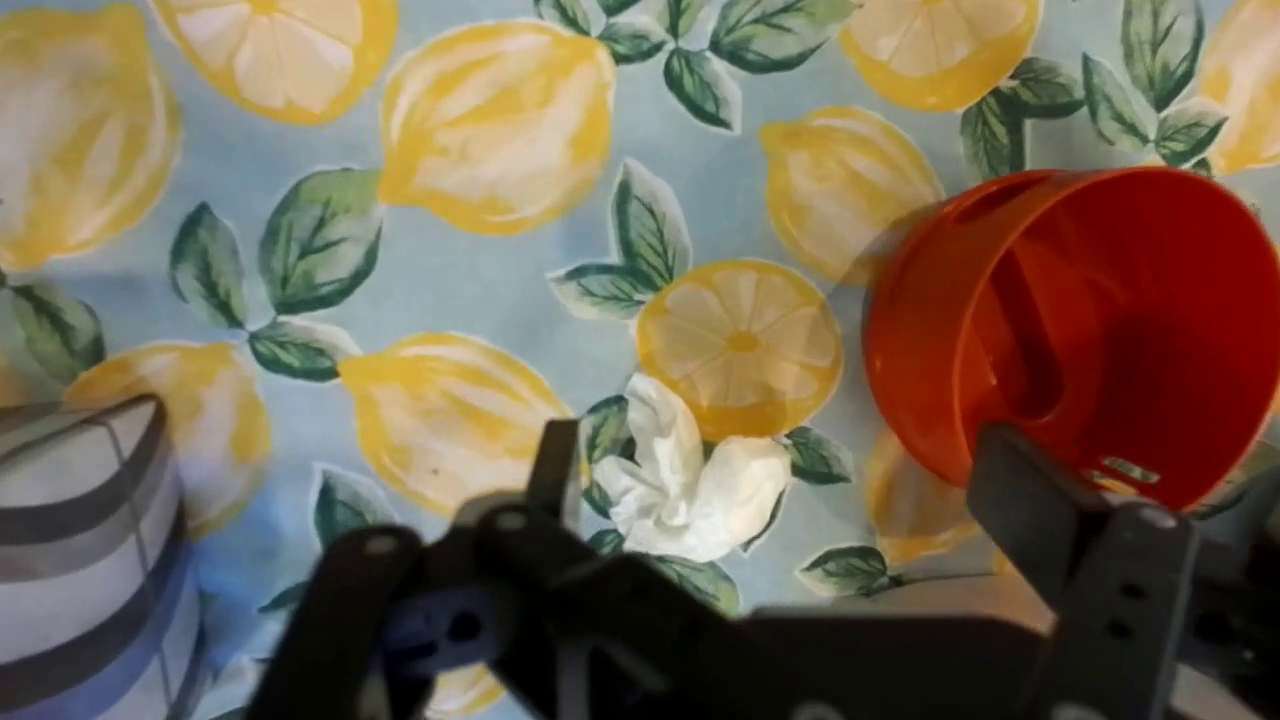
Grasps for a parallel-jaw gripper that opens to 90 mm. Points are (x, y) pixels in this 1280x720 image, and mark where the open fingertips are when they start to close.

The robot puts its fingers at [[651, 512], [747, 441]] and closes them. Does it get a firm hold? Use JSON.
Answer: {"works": false, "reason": "too_narrow"}

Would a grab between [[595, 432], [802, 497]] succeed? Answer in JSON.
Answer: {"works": true}

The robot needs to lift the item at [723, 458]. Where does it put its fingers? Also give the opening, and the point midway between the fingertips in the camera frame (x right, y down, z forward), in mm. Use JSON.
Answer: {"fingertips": [[609, 527], [782, 408]], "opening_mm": 79, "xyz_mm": [20, 40, 277]}

